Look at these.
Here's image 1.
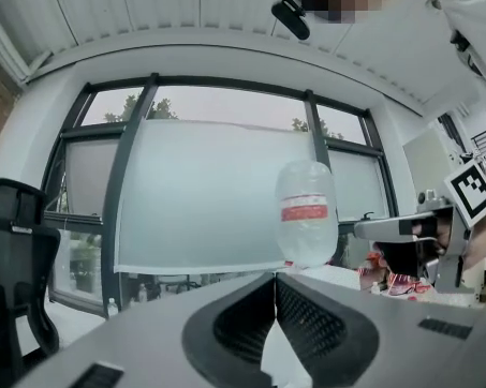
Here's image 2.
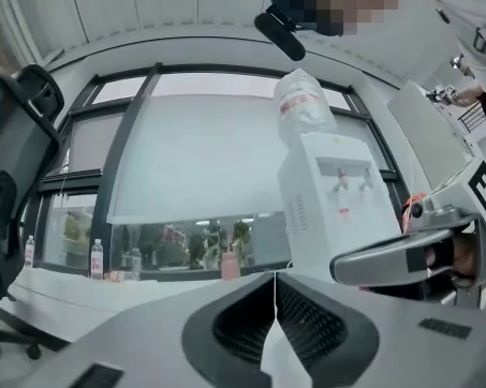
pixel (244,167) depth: 1.2 m
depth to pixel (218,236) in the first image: 1.2 m
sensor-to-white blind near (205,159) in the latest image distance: 1.2 m
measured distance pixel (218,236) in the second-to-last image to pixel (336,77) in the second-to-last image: 2.0 m
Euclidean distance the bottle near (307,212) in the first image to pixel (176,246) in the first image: 1.0 m
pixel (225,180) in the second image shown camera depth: 1.2 m
